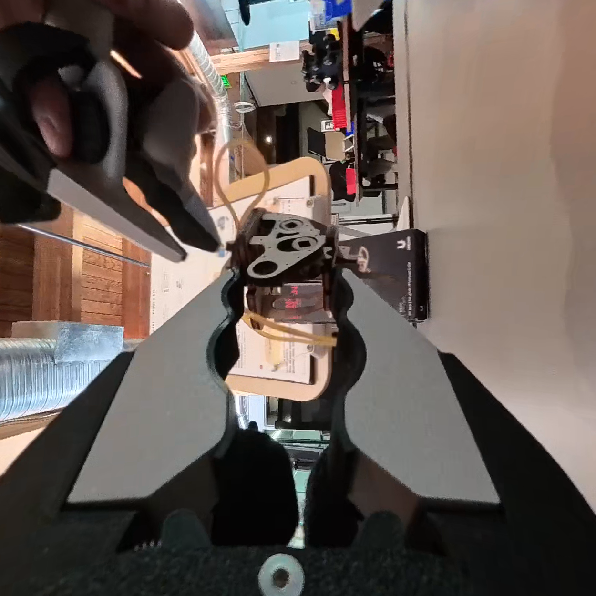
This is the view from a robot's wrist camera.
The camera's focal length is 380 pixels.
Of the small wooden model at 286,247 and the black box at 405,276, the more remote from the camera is the black box.
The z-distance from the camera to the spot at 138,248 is 449.1 cm.
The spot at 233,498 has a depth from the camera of 7.6 cm.
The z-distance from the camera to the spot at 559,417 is 13.5 cm.
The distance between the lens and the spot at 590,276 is 11.8 cm.
